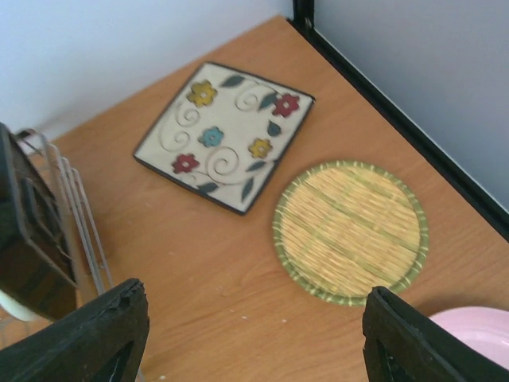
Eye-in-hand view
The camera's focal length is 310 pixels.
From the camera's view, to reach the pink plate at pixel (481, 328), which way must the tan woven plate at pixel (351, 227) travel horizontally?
right
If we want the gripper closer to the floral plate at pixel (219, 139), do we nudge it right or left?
left
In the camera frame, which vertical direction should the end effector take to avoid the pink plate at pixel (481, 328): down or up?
up
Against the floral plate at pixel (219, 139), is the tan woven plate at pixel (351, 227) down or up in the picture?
down
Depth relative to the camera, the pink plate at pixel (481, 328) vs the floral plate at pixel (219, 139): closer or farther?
closer
